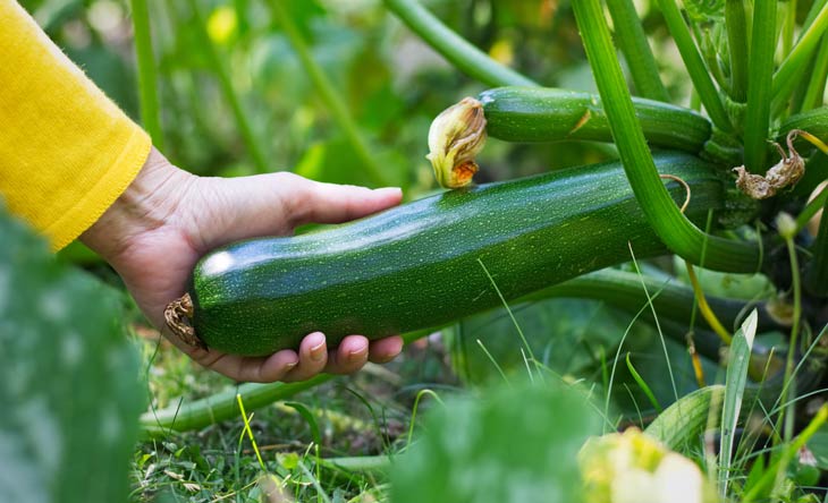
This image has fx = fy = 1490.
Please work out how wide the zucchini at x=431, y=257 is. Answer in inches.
About 2.6 inches
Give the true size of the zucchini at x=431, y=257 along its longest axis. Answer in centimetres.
About 31.7 centimetres
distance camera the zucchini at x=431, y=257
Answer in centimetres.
About 82.4 centimetres
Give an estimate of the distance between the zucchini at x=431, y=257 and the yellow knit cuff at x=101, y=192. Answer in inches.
About 7.5 inches
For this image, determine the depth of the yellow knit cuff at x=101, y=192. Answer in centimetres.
About 83.8 centimetres
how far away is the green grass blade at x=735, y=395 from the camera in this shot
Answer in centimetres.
About 70.9 centimetres
